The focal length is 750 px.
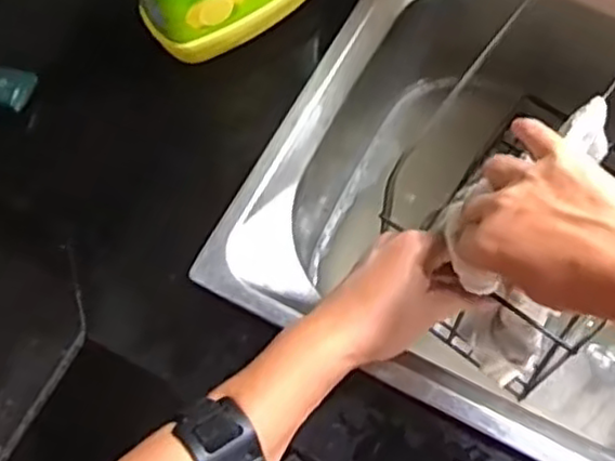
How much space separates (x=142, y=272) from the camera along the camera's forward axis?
52.4 centimetres

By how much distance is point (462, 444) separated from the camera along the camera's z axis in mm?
484

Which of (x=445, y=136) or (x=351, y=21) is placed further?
(x=445, y=136)

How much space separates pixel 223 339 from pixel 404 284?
131mm

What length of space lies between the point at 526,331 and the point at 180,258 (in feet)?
0.793

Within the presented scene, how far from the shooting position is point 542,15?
27.10 inches

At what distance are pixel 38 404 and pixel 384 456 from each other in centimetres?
22.6

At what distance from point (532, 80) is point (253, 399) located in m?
0.442

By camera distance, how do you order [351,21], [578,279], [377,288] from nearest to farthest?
[578,279] < [377,288] < [351,21]

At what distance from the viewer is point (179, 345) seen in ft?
1.689

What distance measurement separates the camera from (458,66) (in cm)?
72.3

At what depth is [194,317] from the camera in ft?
1.695

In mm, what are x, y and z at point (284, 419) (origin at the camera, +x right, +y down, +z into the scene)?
(-13, 108, 441)

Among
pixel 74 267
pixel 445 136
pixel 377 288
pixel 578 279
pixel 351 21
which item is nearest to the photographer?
pixel 578 279

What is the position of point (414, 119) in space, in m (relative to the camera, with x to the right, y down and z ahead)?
(0.108, -0.113, 0.750)

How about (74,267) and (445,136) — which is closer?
(74,267)

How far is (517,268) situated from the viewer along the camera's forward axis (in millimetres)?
390

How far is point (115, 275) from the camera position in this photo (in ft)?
1.732

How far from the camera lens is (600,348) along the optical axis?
654 millimetres

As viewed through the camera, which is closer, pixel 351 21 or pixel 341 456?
pixel 341 456

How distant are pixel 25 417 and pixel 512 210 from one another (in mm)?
335

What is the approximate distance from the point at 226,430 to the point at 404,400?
0.133m

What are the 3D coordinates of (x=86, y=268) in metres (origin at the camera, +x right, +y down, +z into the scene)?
(-0.155, 0.026, 0.532)
